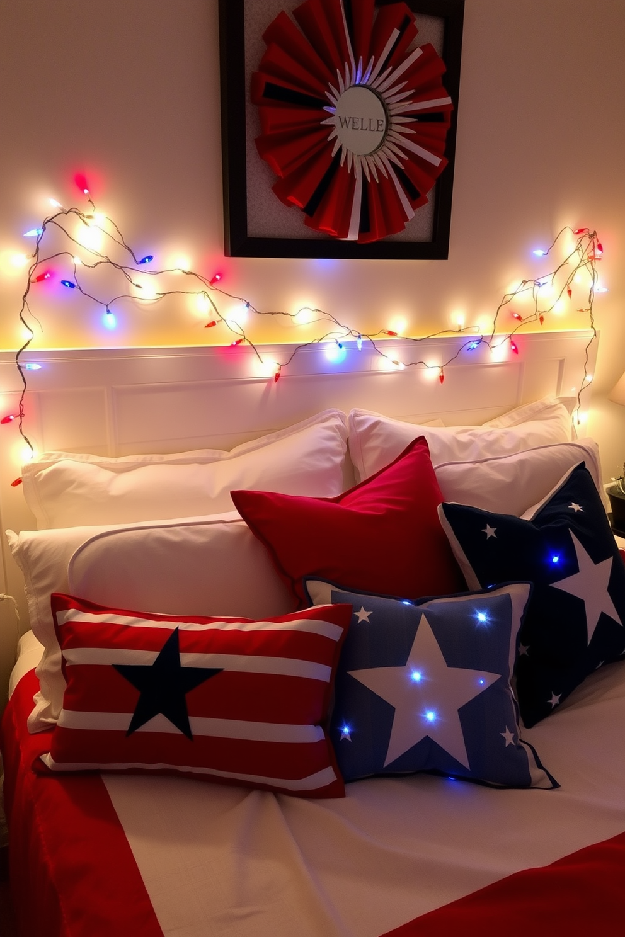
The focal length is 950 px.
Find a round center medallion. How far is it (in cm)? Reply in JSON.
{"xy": [361, 120], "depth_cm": 226.7}
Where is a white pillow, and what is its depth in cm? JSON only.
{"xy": [188, 477], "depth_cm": 209.1}
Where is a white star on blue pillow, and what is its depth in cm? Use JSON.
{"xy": [431, 687], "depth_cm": 163.0}
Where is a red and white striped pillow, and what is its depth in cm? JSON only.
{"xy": [199, 695], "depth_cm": 157.5}
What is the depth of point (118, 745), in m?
1.575
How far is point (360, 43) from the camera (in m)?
2.199
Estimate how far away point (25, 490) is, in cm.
202.0
